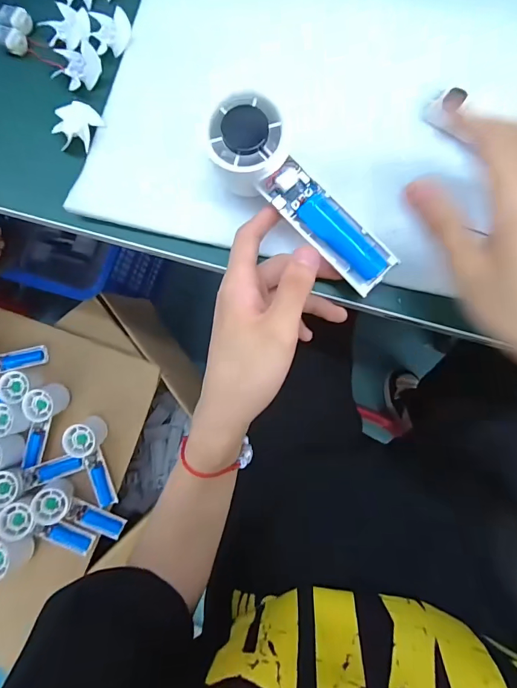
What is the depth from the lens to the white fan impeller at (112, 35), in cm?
32.4
